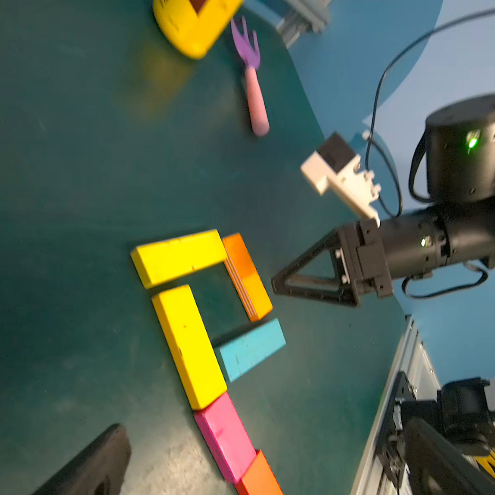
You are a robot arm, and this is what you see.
width of the magenta block @ (218,420) (cm)? Leave out the unit.
3.0
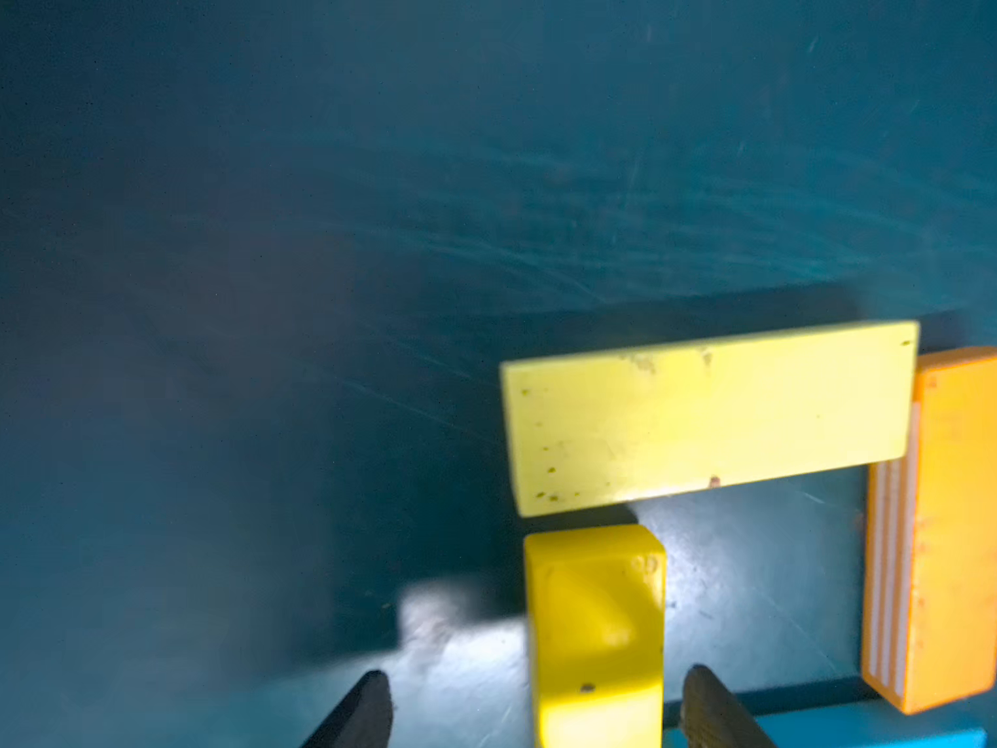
width of the yellow bar @ (668,418) (cm)? Leave out the unit.
2.9
